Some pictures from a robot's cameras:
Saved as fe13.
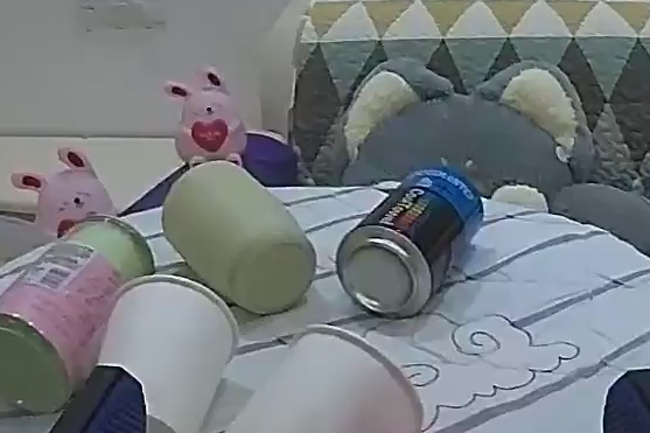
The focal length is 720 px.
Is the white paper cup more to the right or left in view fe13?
left
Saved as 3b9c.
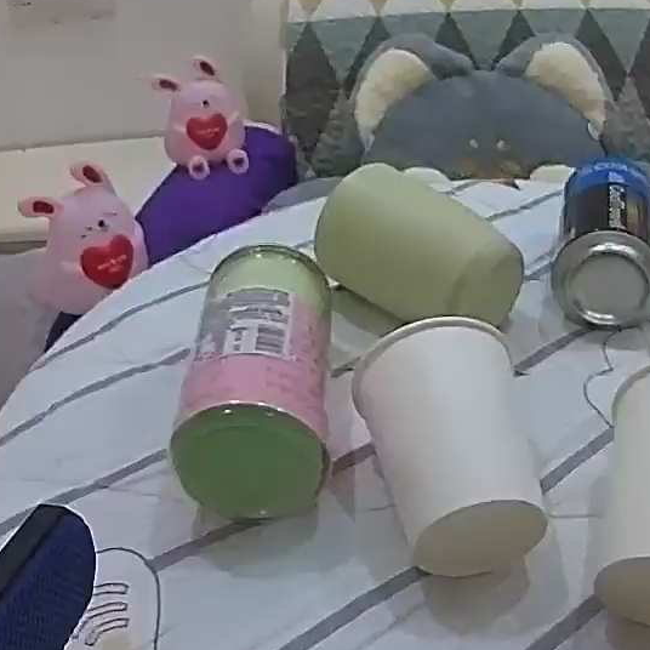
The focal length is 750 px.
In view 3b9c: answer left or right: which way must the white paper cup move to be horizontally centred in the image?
left
